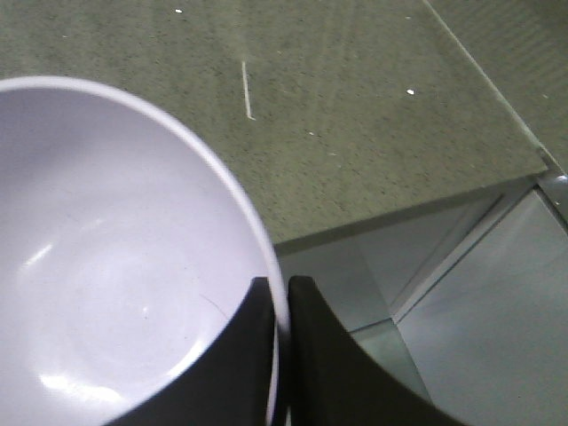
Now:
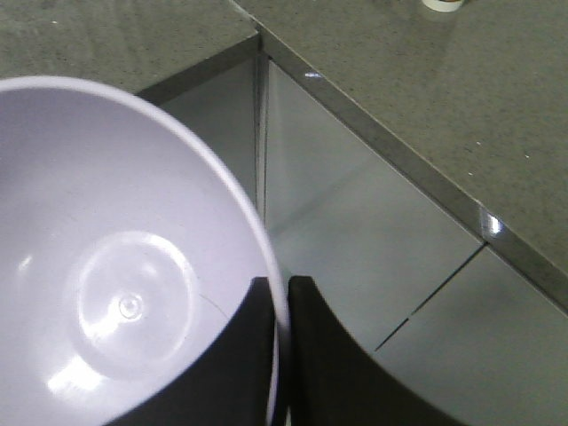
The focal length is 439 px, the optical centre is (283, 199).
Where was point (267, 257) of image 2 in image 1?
moved
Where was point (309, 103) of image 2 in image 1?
out of view
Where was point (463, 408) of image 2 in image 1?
out of view
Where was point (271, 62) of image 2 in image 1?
[538, 196]
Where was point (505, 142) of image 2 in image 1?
out of view
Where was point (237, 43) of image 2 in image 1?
[521, 176]
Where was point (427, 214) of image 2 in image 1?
out of view
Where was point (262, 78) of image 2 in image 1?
[513, 203]
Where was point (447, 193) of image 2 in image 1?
out of view
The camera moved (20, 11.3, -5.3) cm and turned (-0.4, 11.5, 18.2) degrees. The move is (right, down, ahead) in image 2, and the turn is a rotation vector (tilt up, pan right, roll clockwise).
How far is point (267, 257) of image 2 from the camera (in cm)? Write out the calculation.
Same point in image 1: it moved, so can't triangulate
Estimated depth ≈ 11.3 cm
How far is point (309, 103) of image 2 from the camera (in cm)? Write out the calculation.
Same point in image 1: out of view, so can't triangulate
Estimated depth ≈ 62.0 cm
